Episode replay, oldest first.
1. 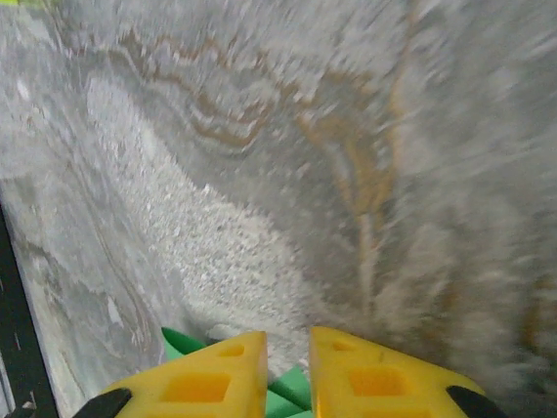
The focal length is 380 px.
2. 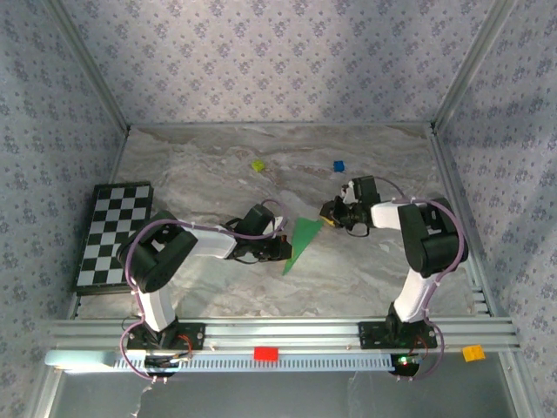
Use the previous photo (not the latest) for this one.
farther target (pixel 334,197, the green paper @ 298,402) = green paper @ 298,402
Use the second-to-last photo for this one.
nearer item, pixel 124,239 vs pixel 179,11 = pixel 179,11
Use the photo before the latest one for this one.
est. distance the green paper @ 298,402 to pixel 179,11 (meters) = 0.120
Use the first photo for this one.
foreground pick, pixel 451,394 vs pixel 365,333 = pixel 451,394
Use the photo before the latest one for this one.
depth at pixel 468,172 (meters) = 0.061
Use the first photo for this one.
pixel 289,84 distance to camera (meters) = 0.085
